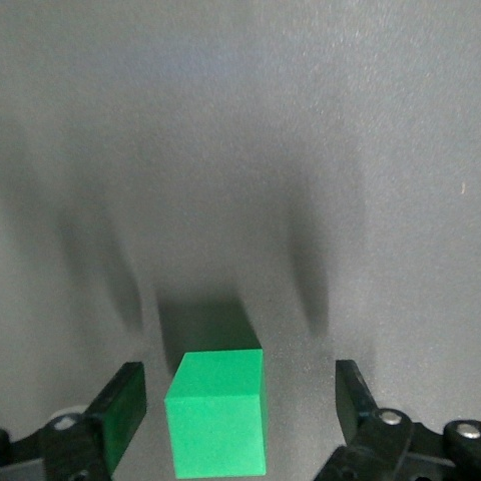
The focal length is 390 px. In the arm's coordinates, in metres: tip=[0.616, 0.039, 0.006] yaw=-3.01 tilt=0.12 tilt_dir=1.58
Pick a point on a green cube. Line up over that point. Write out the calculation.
Green cube: at (216, 396)
Going straight down, the gripper lands at: (241, 391)
Error right in the image ≈ -0.006 m
Error up in the image ≈ 0.014 m
Image right, in the arm's axes = (cos(yaw), sin(yaw)) = (cos(-3.01), sin(-3.01)) = (-0.991, -0.131)
Image up, in the arm's axes = (-sin(yaw), cos(yaw)) = (0.131, -0.991)
Move = error right · image right + error up · image up = -0.006 · (-0.991, -0.131) + 0.014 · (0.131, -0.991) = (0.008, -0.013) m
Target = tip + move = (0.616, 0.039) + (0.008, -0.013) = (0.624, 0.026) m
Distance to move = √(0.008² + (-0.013)²) = 0.015 m
Lined up already (within 0.02 m)? 0.015 < 0.02, so yes
